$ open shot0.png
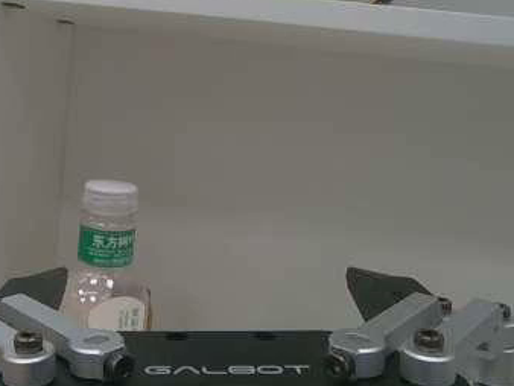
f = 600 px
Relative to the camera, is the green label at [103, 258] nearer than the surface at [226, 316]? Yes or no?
Yes
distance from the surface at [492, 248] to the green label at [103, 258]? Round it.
Approximately 42 cm
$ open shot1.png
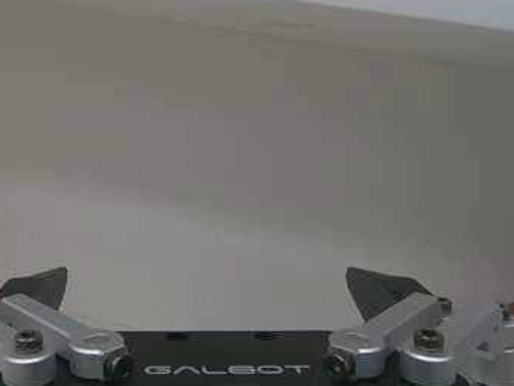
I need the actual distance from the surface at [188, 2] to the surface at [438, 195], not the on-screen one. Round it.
Approximately 32 cm
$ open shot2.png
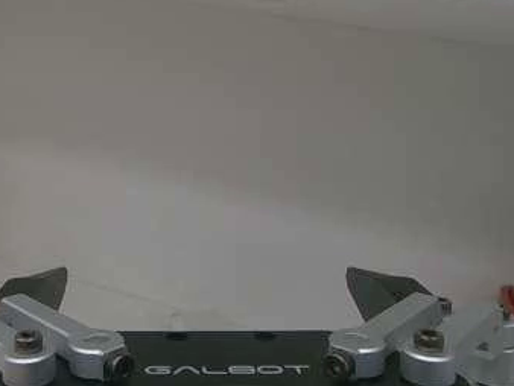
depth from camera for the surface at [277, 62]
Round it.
Approximately 60 cm
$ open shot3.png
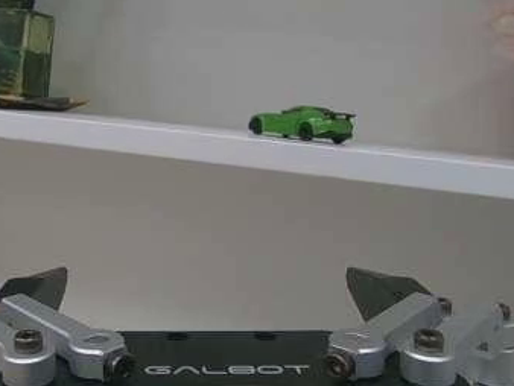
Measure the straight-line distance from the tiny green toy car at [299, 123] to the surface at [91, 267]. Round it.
Approximately 34 cm
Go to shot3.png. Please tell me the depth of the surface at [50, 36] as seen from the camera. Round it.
Approximately 53 cm
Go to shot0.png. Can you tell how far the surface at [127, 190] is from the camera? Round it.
Approximately 42 cm
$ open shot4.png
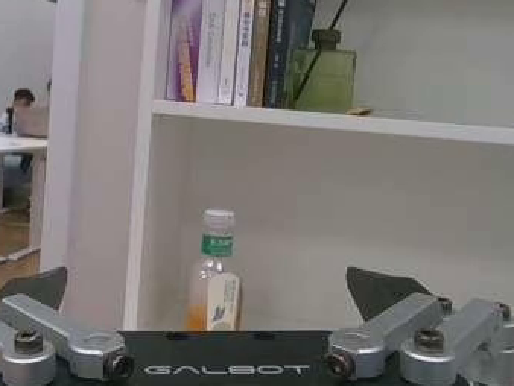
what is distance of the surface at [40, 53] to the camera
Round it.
Approximately 588 cm
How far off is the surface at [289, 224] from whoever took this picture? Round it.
Approximately 100 cm
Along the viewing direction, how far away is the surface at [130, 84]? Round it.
Approximately 100 cm
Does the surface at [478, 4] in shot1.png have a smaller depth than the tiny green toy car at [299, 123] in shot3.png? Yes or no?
Yes
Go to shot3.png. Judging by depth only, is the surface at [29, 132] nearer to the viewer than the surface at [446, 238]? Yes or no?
Yes
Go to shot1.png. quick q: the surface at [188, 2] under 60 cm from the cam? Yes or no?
Yes
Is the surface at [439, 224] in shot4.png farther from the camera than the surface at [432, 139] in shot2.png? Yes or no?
Yes
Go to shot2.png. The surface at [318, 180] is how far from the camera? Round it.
Approximately 61 cm
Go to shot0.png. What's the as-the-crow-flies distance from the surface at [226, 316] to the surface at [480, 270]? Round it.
Approximately 27 cm
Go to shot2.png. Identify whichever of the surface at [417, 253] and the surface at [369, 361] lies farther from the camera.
The surface at [417, 253]
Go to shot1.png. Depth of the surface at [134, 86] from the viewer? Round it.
Approximately 60 cm
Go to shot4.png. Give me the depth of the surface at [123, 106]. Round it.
Approximately 101 cm
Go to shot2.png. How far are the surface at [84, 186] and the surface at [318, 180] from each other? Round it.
Approximately 26 cm
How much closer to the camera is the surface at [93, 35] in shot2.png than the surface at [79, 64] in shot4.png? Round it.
38 cm
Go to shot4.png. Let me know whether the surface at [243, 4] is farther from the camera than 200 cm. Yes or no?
No
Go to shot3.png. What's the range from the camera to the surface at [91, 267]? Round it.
Approximately 65 cm
